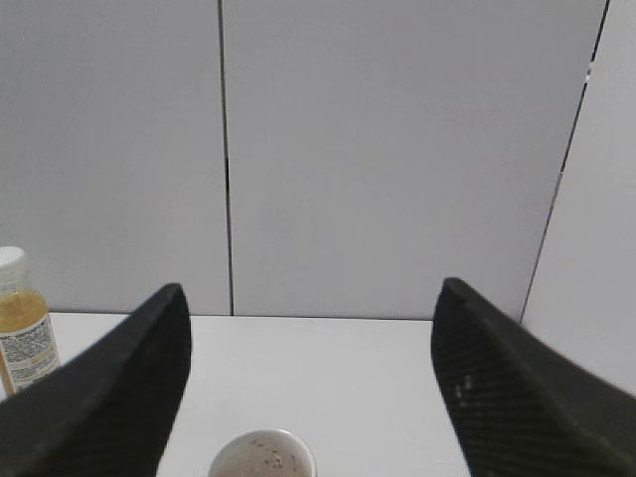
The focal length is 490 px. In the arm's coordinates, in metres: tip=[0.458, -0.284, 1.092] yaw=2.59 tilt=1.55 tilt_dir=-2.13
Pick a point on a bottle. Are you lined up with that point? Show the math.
Bottle: pixel (30, 358)
Spot straight below the gripper: below the picture
Gap right in the picture ≈ -0.261 m
Gap up in the picture ≈ 0.262 m
Picture right, in the arm's axes = (cos(yaw), sin(yaw)) = (cos(2.59), sin(2.59)) = (-0.852, 0.524)
Picture up, in the arm's axes = (-sin(yaw), cos(yaw)) = (-0.524, -0.852)
Move = gap right × picture right + gap up × picture up = -0.261 × (-0.852, 0.524) + 0.262 × (-0.524, -0.852) = (0.085, -0.360) m
Goal = tip + move = (0.458, -0.284) + (0.085, -0.360) = (0.543, -0.644) m
Distance to move = √(0.085² + (-0.360)²) = 0.370 m
Lined up (within 0.02 m)? 0.370 ≥ 0.02, so no
